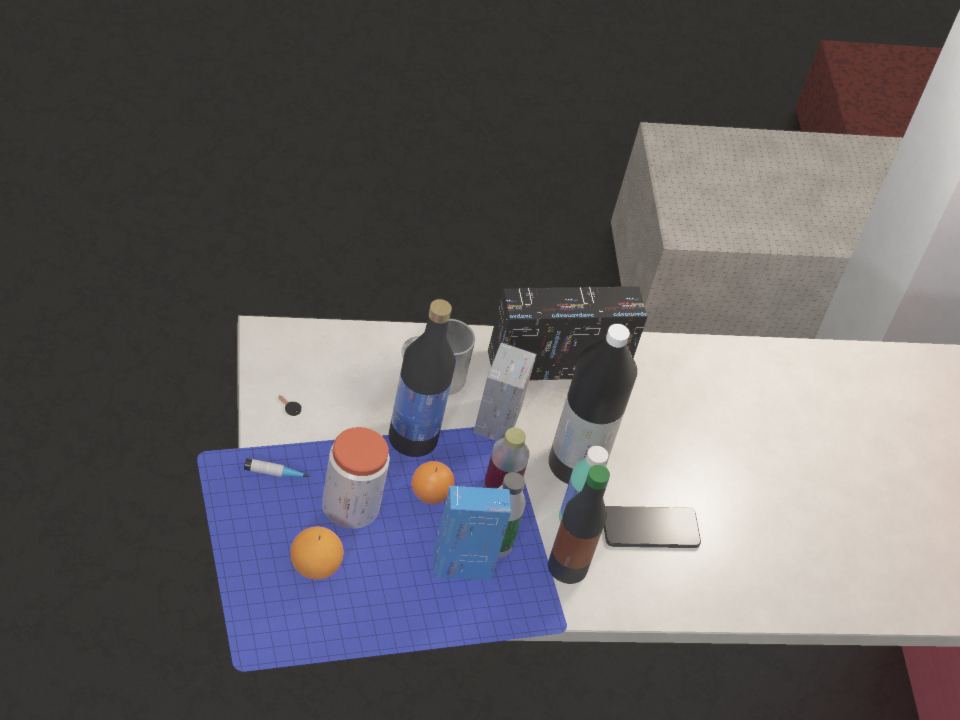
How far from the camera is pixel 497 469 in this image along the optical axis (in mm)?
2910

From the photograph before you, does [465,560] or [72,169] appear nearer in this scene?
[465,560]

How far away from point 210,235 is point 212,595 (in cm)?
91.4

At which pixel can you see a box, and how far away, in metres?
(564, 323), 3.026 metres

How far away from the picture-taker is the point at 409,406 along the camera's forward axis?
2.908 meters

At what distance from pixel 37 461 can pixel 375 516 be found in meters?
1.180

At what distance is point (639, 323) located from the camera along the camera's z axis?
120.26 inches

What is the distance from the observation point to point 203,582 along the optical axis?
3.729 m

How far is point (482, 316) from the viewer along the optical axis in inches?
167.74

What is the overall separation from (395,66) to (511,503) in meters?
2.128

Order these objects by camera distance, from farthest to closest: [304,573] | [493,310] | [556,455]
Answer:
[493,310]
[556,455]
[304,573]

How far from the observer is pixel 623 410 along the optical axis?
9.492 ft

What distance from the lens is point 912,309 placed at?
3653 millimetres

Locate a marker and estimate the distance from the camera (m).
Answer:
(271, 469), 2.919 m

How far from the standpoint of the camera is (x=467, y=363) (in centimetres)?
304.3

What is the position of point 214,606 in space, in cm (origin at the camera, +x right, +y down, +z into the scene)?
(-49.3, 45.8, 370.0)

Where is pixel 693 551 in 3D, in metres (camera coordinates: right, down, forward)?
(0.318, 0.285, 2.963)

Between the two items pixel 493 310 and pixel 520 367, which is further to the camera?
pixel 493 310

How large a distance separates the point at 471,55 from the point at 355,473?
2.194m
